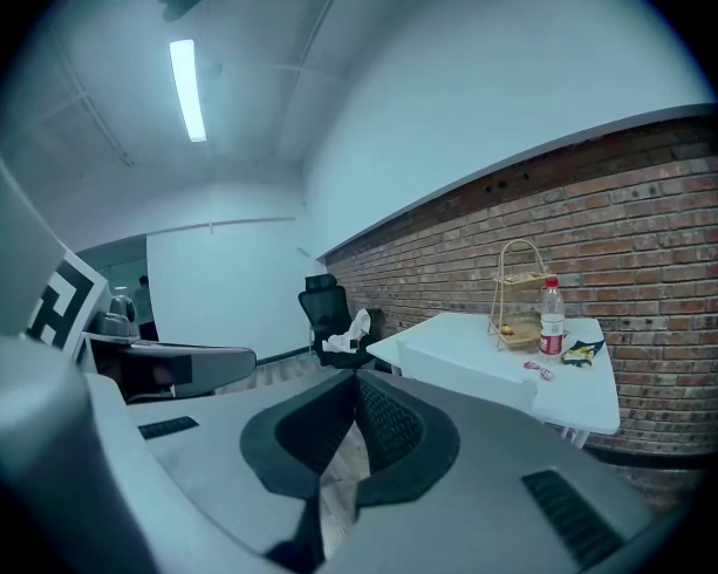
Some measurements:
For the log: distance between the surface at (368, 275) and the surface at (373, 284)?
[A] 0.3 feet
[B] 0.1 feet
A
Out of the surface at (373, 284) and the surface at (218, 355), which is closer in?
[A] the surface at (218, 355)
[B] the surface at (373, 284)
A
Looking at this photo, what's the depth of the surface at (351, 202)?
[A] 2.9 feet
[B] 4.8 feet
B
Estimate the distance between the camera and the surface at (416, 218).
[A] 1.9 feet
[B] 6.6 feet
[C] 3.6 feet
C
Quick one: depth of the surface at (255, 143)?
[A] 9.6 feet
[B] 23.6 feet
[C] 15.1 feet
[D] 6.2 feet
D
